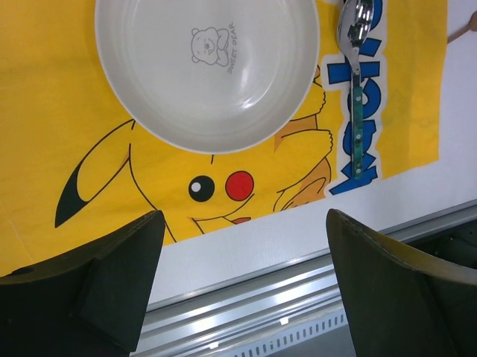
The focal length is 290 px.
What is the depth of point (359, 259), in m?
0.105
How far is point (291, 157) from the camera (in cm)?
34.2
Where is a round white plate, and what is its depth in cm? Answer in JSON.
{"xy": [212, 74], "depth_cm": 28.3}
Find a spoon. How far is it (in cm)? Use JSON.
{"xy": [356, 13], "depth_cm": 28.6}
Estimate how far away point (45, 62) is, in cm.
24.4
